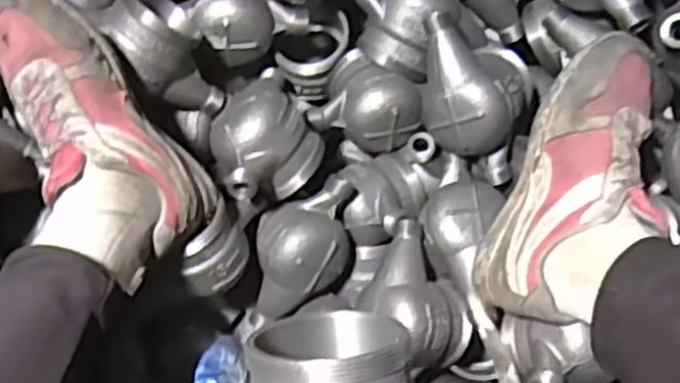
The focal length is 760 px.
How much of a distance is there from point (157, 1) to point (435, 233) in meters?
0.316

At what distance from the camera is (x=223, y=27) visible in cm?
67.4

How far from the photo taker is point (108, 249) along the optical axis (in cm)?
50.4

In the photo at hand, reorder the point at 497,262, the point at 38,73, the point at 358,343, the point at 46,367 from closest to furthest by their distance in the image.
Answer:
the point at 358,343
the point at 46,367
the point at 38,73
the point at 497,262

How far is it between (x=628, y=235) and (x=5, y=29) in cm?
47.7

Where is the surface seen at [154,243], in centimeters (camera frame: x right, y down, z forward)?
(-14.0, 3.9, 56.1)

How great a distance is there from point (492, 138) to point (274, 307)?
0.820 ft

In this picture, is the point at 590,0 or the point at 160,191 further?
the point at 590,0

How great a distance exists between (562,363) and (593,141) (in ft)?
0.573

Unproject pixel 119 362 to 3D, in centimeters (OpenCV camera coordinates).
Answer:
(-19.5, 15.1, 65.1)

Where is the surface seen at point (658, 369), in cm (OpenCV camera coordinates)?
(20.7, 11.7, 49.9)

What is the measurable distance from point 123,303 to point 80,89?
0.650 feet

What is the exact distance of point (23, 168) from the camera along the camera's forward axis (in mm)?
577

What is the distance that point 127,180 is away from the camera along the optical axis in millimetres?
546

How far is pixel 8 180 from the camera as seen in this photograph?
1.849 ft

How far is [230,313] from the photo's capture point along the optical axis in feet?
2.322

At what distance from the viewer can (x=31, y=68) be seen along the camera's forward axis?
0.547m

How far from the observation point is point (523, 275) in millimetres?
587

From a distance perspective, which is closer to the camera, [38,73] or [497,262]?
[38,73]

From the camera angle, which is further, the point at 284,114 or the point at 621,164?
the point at 284,114

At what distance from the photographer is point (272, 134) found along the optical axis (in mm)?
642

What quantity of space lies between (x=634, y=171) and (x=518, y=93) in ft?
0.439

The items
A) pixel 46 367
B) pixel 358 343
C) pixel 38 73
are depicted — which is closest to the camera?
pixel 358 343
